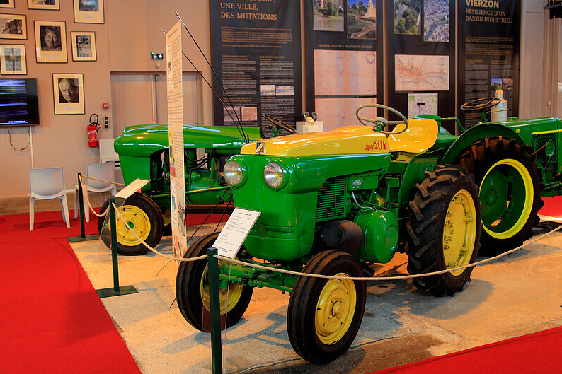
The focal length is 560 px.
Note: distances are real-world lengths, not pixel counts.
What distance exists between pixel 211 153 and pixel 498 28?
28.0 ft

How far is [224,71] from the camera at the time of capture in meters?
9.28

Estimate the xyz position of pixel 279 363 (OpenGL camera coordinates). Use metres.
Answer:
(-0.01, -0.92, -2.90)

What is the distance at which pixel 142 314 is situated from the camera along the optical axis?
368cm

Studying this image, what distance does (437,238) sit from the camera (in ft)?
11.4

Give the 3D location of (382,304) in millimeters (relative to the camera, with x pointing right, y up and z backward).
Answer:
(681, -786, -3732)

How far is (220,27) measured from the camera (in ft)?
30.3

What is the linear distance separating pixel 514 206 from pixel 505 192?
15cm

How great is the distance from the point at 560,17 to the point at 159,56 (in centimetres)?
871

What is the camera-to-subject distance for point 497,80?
38.2ft

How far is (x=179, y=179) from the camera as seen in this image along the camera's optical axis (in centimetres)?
343

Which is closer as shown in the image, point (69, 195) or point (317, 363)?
point (317, 363)

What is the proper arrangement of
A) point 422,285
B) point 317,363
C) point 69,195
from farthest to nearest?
point 69,195
point 422,285
point 317,363

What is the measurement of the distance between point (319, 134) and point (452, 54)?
344 inches

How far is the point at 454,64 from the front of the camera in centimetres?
1117

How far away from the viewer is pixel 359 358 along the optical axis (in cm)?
292

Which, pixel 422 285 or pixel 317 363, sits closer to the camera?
pixel 317 363

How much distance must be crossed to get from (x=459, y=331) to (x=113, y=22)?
24.2ft

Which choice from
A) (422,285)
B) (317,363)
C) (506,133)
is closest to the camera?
(317,363)

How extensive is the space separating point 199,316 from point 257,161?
955 mm

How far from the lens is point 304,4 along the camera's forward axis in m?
9.82

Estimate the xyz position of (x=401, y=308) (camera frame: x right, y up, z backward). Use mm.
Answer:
(791, -796, -3644)

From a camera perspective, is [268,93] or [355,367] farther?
[268,93]
